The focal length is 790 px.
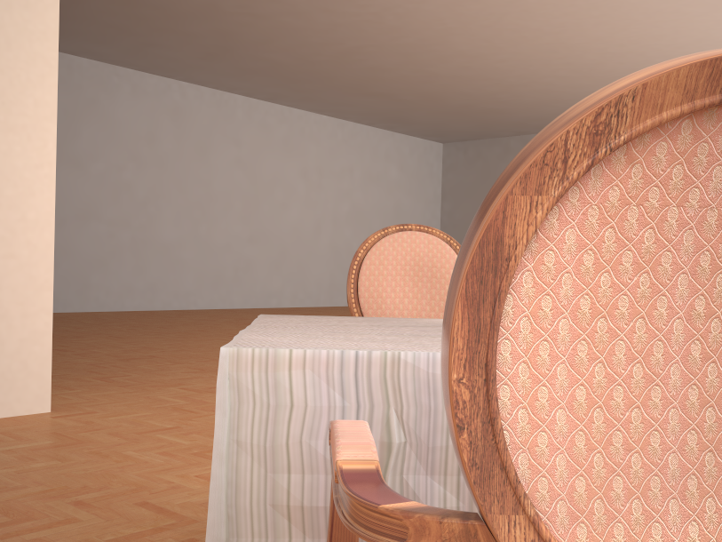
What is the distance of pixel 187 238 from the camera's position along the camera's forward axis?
551 inches

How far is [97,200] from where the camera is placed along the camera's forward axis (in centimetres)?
1266

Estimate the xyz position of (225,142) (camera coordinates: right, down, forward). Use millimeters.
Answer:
(-2504, -2363, 14559)

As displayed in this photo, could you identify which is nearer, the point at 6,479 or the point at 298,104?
the point at 6,479

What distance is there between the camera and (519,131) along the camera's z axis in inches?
699

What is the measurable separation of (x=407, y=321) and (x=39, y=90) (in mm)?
3074

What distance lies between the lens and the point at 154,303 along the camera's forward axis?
13484mm

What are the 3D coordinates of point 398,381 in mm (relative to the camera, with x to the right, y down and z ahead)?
(50, 148, 1053)

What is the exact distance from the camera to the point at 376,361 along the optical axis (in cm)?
105

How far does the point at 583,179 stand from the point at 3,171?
155 inches

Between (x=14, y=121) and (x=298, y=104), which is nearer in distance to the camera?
(x=14, y=121)

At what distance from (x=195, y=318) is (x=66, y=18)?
14.7 feet

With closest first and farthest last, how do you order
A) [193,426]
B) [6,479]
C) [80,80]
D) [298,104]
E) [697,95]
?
[697,95] → [6,479] → [193,426] → [80,80] → [298,104]

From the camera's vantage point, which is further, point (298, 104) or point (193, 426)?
point (298, 104)

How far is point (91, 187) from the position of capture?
12.6m

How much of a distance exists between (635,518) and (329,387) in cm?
57

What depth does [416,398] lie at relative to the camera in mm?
1054

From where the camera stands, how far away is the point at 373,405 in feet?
3.46

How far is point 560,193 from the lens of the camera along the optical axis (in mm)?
486

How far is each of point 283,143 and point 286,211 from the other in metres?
1.35

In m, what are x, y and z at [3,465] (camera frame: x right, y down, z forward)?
(-1.37, 0.75, 3.01)

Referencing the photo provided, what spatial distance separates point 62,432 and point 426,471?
2.99 metres

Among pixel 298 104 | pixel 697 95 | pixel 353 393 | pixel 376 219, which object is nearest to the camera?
pixel 697 95
